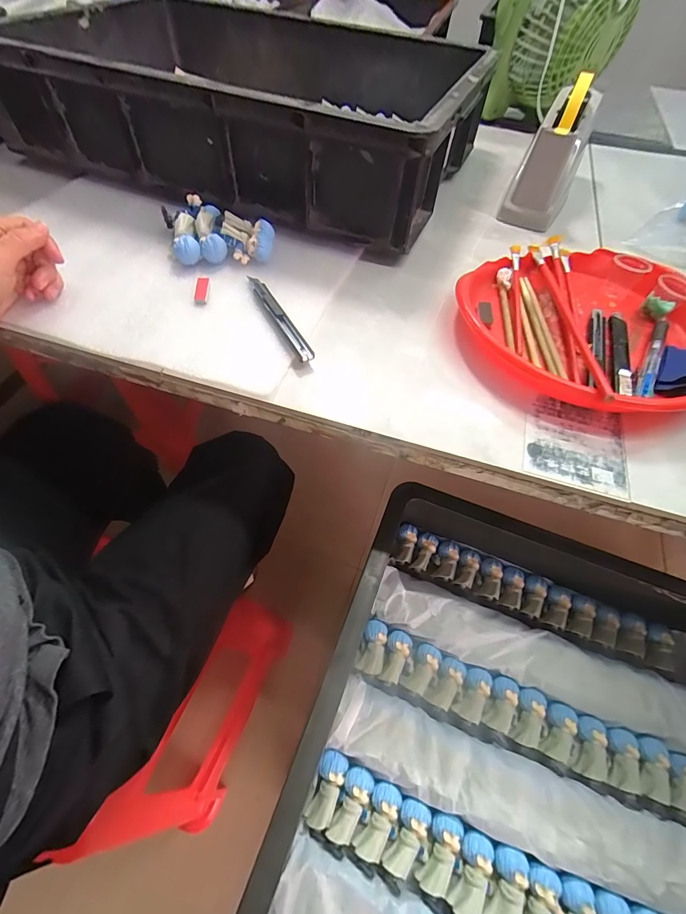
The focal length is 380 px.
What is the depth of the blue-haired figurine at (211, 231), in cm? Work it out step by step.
Opposite edges: (204, 204), (217, 265)
Real span parallel to the image plane ≈ 7.0 cm
Span in the image = sqrt((217 - 204)^2 + (265 - 204)^2) = 62 px
Depth = focal length * real span / span in the image = 380 * 7.0 / 62 = 42.9 cm
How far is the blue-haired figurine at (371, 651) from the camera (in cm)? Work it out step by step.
Opposite edges: (380, 620), (366, 675)
Real span parallel to the image plane ≈ 6.2 cm
Span in the image = sqrt((380 - 366)^2 + (675 - 620)^2) = 57 px
Depth = focal length * real span / span in the image = 380 * 6.2 / 57 = 41.3 cm
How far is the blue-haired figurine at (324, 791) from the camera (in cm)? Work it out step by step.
Opposite edges: (338, 750), (313, 830)
Real span parallel to the image plane ≈ 7.8 cm
Span in the image = sqrt((338 - 313)^2 + (830 - 750)^2) = 84 px
Depth = focal length * real span / span in the image = 380 * 7.8 / 84 = 35.3 cm
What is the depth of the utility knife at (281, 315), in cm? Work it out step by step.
Opposite edges: (248, 276), (310, 363)
Real span parallel to the image plane ≈ 10.3 cm
Span in the image = sqrt((310 - 248)^2 + (363 - 276)^2) = 107 px
Depth = focal length * real span / span in the image = 380 * 10.3 / 107 = 36.6 cm
